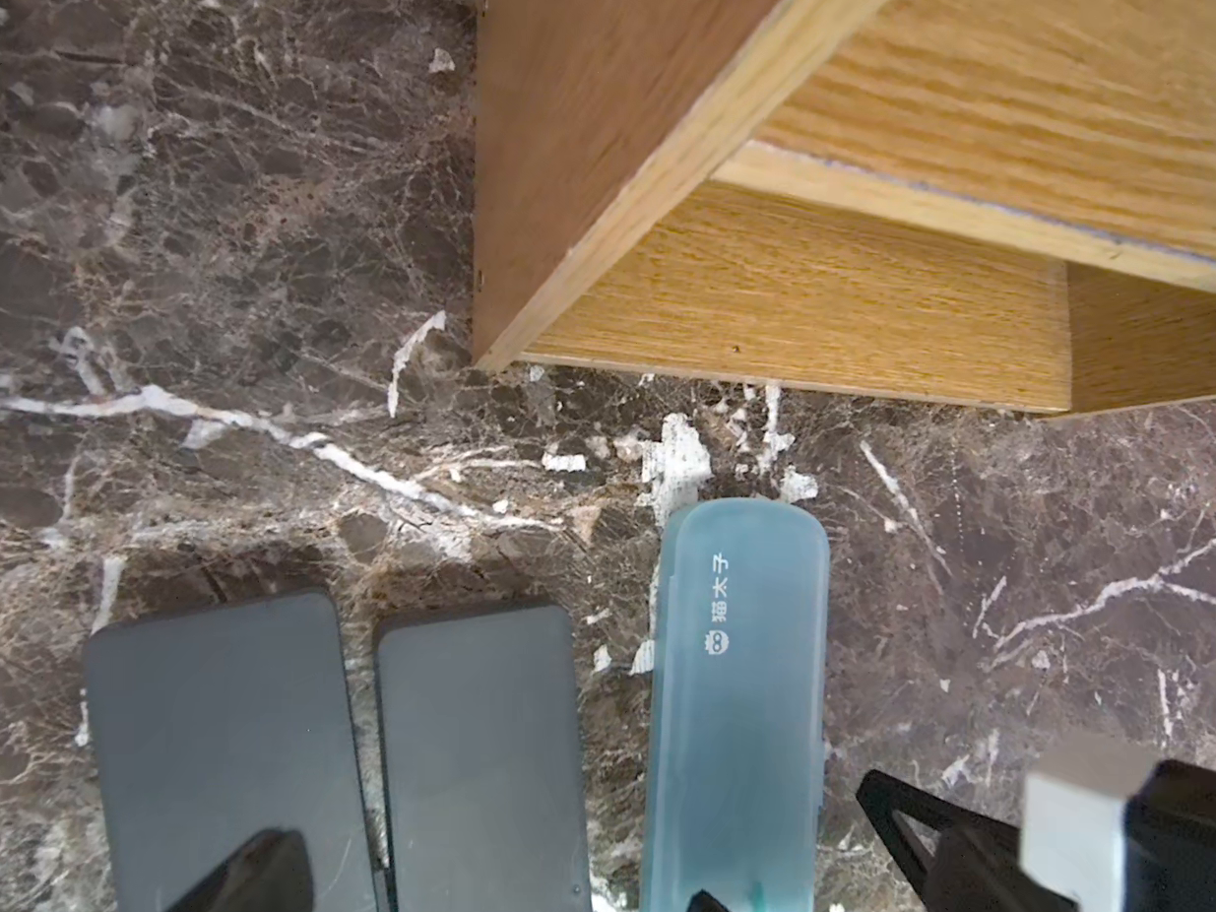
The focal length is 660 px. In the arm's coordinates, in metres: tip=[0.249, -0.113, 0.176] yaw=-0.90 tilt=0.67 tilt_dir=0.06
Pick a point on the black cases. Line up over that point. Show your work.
Black cases: at (224, 721)
Going straight down, the gripper lands at: (446, 678)
Gap right in the picture ≈ -0.065 m
Gap up in the picture ≈ -0.007 m
Picture right, in the arm's axes = (cos(yaw), sin(yaw)) = (cos(-0.90), sin(-0.90)) = (0.622, -0.783)
Picture up, in the arm's axes = (-sin(yaw), cos(yaw)) = (0.783, 0.622)
Move = gap right × picture right + gap up × picture up = -0.065 × (0.622, -0.783) + (-0.007) × (0.783, 0.622) = (-0.046, 0.047) m
Goal = tip + move = (0.249, -0.113) + (-0.046, 0.047) = (0.203, -0.066) m
Distance to move = √((-0.046)² + 0.047²) = 0.066 m
Lined up already (within 0.02 m)? 0.066 ≥ 0.02, so no
